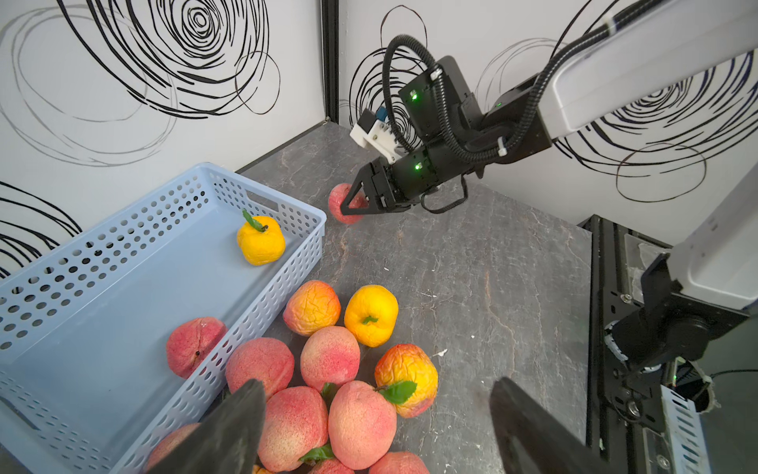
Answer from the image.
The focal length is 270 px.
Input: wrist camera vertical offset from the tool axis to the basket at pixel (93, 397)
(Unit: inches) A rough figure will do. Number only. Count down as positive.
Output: 8
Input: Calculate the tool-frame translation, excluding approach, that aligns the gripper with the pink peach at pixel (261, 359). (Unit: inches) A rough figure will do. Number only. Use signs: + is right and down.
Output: (-5, 6)
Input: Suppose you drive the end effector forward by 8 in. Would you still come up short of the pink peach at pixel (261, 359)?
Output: No
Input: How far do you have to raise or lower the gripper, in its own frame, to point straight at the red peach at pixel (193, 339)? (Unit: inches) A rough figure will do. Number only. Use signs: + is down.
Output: 5
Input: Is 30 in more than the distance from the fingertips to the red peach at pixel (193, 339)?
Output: Yes
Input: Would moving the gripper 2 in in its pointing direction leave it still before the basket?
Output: Yes
